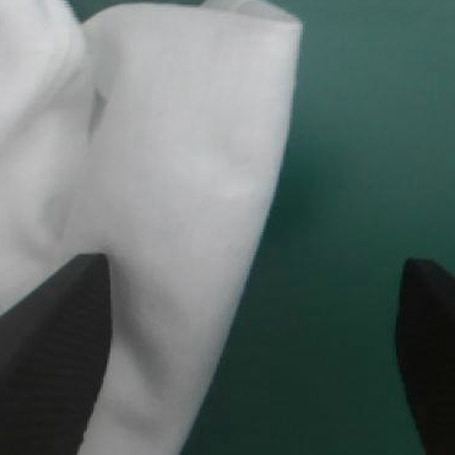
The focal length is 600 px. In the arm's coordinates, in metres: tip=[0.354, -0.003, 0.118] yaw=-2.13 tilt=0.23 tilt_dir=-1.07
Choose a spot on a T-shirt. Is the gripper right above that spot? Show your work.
T-shirt: at (177, 182)
Spot straight below the gripper: (250, 285)
Offset right in the picture ~ -0.015 m
Offset up in the picture ~ 0.022 m
Picture right, in the arm's axes = (cos(yaw), sin(yaw)) = (cos(-2.13), sin(-2.13)) = (-0.531, -0.848)
Picture up, in the arm's axes = (-sin(yaw), cos(yaw)) = (0.848, -0.531)
Move = offset right * picture right + offset up * picture up = -0.015 * (-0.531, -0.848) + 0.022 * (0.848, -0.531) = (0.027, 0.001) m
New position = tip + move = (0.354, -0.003) + (0.027, 0.001) = (0.381, -0.002) m
Distance to move = sqrt(0.027**2 + 0.001**2) = 0.027 m
Lined up (within 0.02 m)? 0.027 >= 0.02, so no
